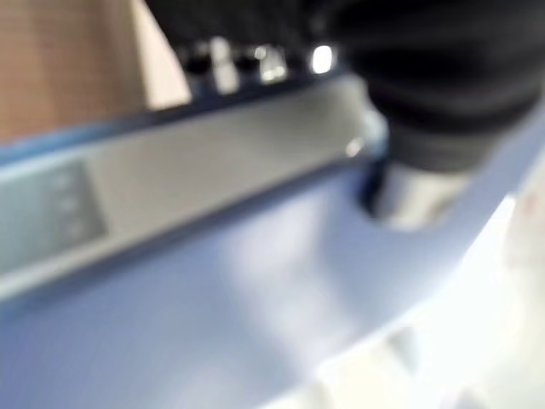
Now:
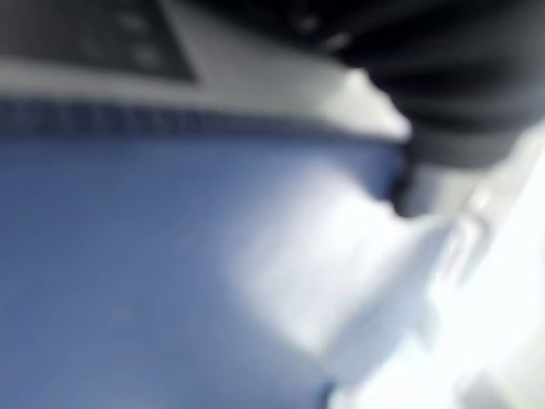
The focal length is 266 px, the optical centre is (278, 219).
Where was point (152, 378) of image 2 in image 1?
out of view
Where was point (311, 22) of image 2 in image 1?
moved
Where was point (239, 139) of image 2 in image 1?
moved
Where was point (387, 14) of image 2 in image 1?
moved
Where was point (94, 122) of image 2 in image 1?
moved
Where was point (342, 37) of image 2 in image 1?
moved
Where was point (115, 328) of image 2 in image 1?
out of view
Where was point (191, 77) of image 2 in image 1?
moved
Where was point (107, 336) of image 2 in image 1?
out of view
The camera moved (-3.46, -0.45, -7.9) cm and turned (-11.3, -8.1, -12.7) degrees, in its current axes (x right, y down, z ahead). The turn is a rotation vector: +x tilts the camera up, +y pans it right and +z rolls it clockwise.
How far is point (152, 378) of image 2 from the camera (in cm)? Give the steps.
Same point in image 1: out of view, so can't triangulate
Depth ≈ 6.4 cm
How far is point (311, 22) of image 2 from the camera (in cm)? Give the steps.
Same point in image 1: it moved, so can't triangulate
Depth ≈ 7.0 cm
